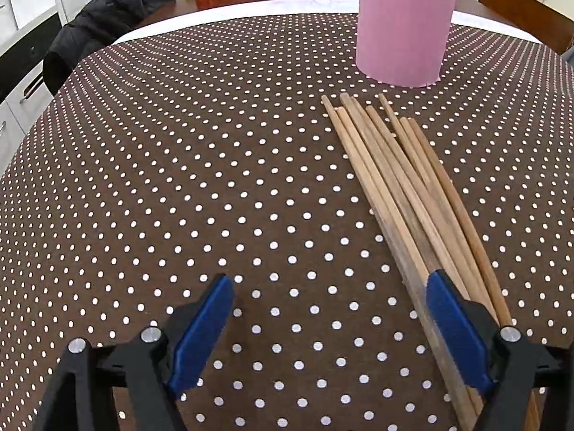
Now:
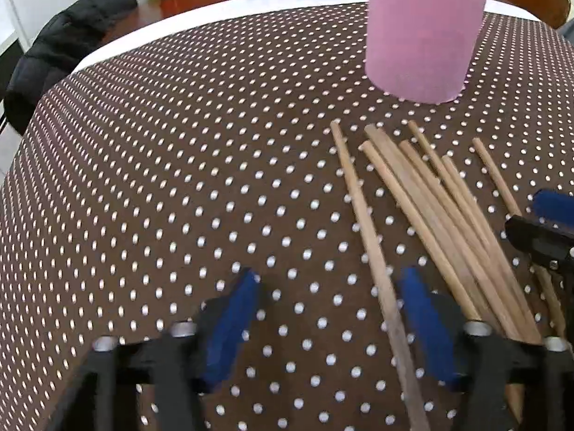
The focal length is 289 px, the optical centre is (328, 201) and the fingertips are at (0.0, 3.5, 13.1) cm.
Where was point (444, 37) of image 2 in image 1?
[419, 33]
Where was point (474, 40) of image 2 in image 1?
[451, 41]
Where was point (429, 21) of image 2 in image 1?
[407, 20]
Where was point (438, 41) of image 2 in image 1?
[413, 36]
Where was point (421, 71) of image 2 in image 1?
[396, 58]
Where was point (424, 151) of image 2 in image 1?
[387, 116]
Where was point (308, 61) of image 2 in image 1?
[312, 56]
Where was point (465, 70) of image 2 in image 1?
[440, 64]
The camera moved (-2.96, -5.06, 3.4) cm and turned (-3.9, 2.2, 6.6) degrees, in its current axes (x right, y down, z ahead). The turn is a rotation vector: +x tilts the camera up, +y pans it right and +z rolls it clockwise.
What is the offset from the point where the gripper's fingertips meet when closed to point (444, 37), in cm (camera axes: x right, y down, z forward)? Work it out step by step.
Same point in image 1: (419, 33)
Lens distortion: too large to triangulate
Depth: about 14.5 cm
Right of the camera: about 7.0 cm
Down from the camera: about -10.0 cm
From the fingertips = (right, down, depth) - fingertips = (7.0, -10.0, 14.5) - (0.0, 3.5, 13.1) = (7.0, -13.5, 1.4) cm
Would closing now pinch that exact spot? no
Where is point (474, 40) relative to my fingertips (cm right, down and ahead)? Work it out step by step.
Same point in image 1: (451, 41)
Lens distortion: too large to triangulate
Depth: about 15.4 cm
Right of the camera: about 9.8 cm
Down from the camera: about -10.8 cm
From the fingertips = (right, down, depth) - fingertips = (9.8, -10.8, 15.4) - (0.0, 3.5, 13.1) = (9.8, -14.3, 2.3) cm
Would closing now pinch that exact spot? no
